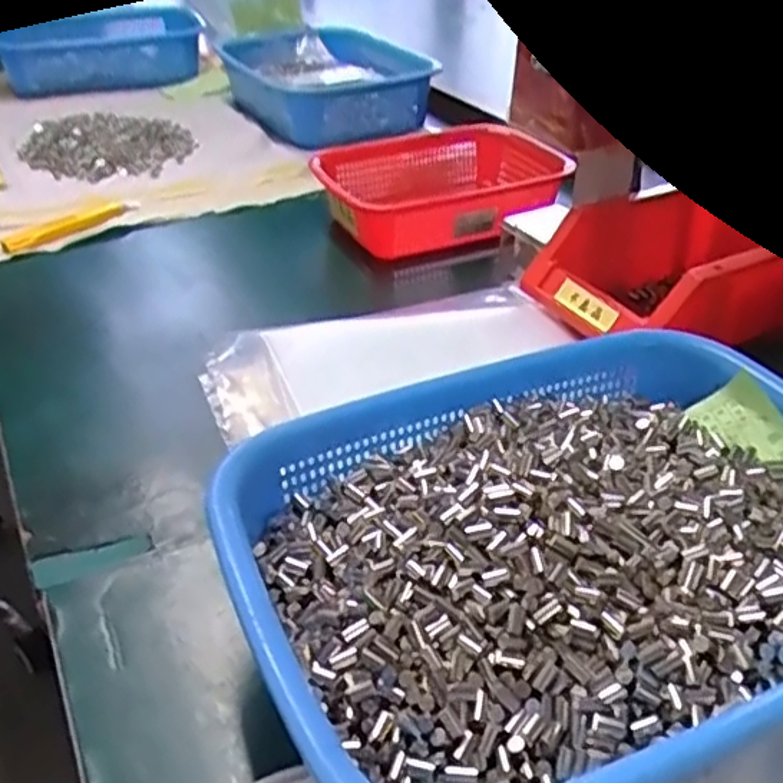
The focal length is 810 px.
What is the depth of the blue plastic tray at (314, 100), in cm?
98.9
